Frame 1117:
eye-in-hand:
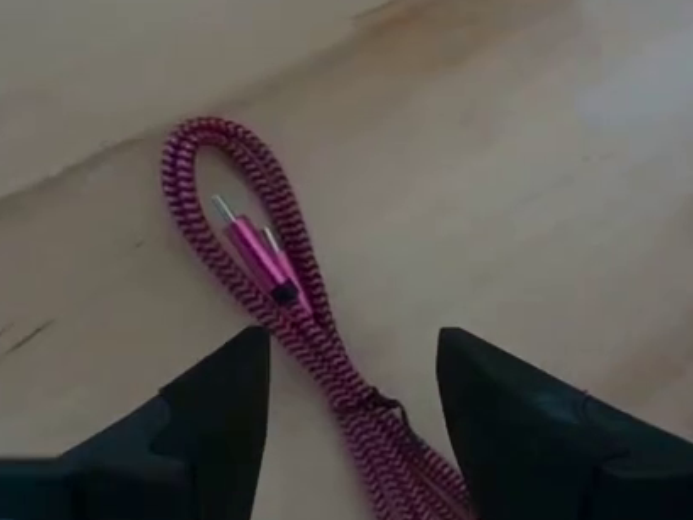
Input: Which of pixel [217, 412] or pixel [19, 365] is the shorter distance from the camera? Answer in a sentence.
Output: Pixel [217, 412] is in front.
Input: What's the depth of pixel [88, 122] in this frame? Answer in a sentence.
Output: I'd estimate 13 centimeters.
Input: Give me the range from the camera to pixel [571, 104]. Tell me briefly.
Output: Maybe 17 centimeters.
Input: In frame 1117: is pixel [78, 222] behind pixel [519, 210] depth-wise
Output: nope
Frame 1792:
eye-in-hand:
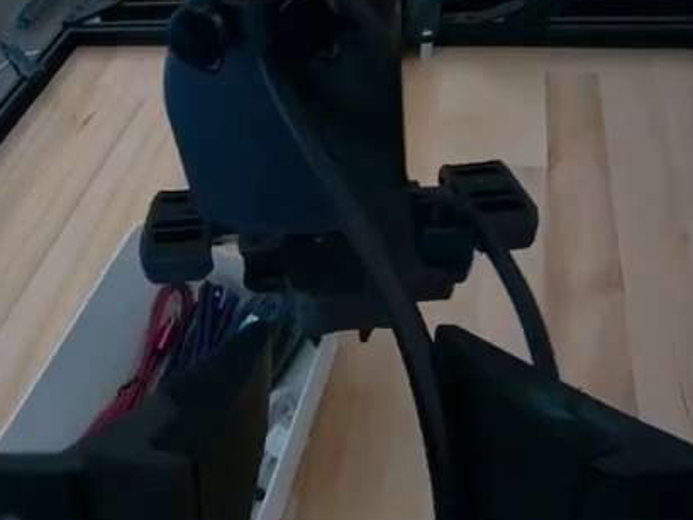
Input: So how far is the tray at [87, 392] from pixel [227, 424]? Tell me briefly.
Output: 29 centimeters or so.
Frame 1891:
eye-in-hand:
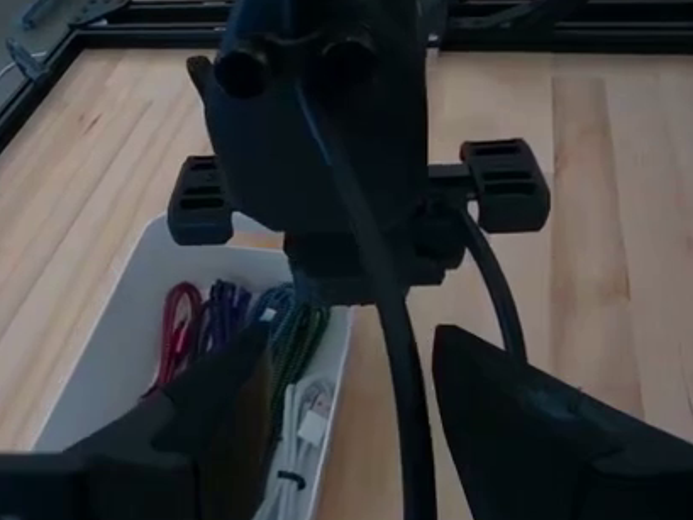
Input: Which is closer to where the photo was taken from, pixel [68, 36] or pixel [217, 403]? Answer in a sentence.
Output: Pretty sure it's pixel [217, 403].
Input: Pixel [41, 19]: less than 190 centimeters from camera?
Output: nope
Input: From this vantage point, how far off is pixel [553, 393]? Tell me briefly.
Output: Approximately 8 centimeters.
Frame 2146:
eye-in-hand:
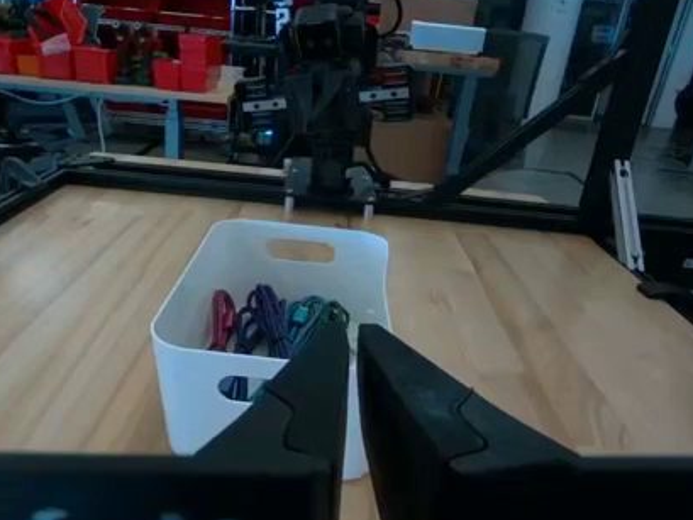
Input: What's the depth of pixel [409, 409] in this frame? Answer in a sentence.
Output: Pixel [409, 409] sits about 7 centimeters away.
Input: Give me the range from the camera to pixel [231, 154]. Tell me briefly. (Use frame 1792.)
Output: Looks like 14 centimeters.
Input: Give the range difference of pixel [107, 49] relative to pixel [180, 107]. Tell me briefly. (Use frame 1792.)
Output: Estimated 50 centimeters.
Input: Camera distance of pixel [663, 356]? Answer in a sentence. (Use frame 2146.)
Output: That's 49 centimeters.
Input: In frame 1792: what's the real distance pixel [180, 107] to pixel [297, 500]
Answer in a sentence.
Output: My estimate is 25 centimeters.
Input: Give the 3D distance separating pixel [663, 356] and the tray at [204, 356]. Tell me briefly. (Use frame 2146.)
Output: Best guess: 41 centimeters.
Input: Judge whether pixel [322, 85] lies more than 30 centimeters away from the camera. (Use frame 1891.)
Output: nope
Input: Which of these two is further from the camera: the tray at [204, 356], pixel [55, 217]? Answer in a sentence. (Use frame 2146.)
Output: It would be pixel [55, 217].
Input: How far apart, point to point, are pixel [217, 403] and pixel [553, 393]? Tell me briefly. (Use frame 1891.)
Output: Approximately 5 centimeters.
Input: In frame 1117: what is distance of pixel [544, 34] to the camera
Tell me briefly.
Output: 17 centimeters.
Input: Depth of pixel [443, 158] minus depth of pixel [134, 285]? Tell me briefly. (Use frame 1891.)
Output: by 14 centimeters
